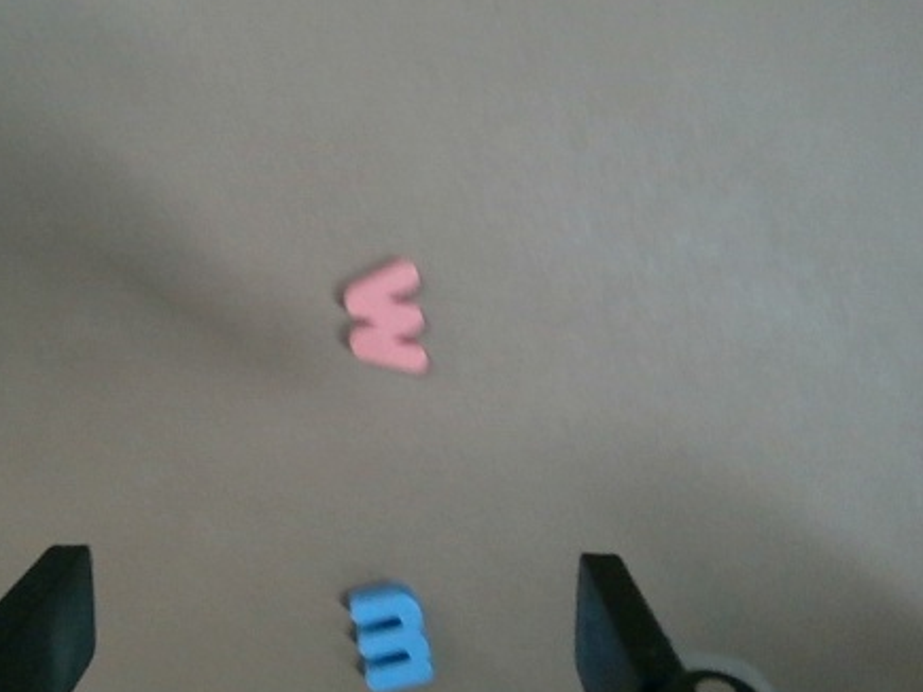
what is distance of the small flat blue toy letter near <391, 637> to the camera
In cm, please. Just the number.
28.5
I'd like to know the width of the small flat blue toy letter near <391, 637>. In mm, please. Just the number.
25
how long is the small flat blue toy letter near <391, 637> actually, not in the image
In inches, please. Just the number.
1.6
